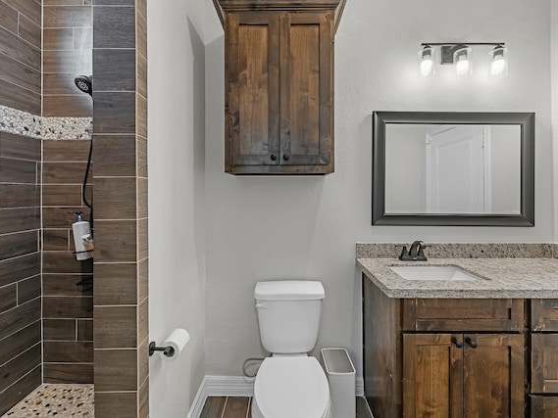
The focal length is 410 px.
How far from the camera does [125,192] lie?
1343 mm

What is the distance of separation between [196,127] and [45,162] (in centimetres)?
87

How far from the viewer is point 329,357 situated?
2.45m

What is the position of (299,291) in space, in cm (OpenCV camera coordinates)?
(12, 47, 233)

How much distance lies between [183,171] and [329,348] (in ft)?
4.72

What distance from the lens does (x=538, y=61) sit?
2.57 metres

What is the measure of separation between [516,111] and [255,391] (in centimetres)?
227

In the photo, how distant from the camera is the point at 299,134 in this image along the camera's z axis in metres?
2.25

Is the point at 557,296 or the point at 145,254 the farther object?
the point at 557,296

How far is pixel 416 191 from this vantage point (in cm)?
256

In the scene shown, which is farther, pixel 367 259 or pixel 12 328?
pixel 367 259

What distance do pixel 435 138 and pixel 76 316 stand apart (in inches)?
94.3

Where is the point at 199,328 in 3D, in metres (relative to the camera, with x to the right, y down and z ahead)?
(-0.48, 0.73, 2.47)

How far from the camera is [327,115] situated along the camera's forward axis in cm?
225

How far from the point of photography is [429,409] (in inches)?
70.5

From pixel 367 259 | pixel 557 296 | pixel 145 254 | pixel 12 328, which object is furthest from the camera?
pixel 367 259

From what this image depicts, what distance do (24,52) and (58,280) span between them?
1.25 m

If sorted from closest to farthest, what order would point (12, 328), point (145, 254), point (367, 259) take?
1. point (145, 254)
2. point (12, 328)
3. point (367, 259)

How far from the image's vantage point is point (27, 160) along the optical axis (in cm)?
219

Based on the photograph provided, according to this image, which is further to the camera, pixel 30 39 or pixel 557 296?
pixel 30 39

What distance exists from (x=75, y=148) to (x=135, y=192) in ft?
3.98

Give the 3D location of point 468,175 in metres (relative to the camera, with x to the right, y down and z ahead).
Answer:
(1.18, -0.21, 2.54)

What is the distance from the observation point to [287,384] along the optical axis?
6.24 ft
